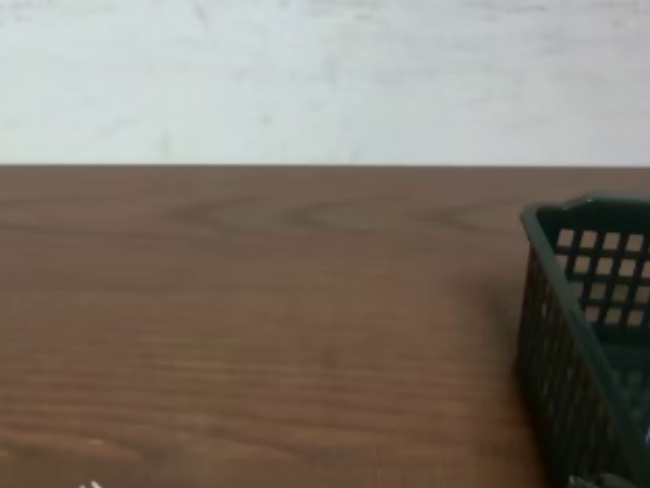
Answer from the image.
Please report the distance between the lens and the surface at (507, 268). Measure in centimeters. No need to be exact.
The depth is 49 cm.
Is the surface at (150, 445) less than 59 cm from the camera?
Yes.
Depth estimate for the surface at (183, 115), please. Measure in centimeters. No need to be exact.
Roughly 59 cm from the viewpoint.
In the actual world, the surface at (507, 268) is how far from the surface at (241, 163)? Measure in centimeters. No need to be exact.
approx 26 cm
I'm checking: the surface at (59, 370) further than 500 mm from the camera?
No.
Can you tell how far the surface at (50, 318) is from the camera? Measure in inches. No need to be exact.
About 16 in.
